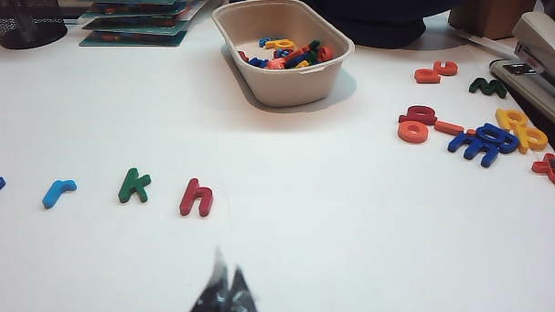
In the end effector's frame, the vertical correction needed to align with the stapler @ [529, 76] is 4in down.
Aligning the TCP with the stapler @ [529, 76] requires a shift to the right.
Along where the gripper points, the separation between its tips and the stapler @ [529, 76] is 12in.
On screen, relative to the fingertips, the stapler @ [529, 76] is higher.
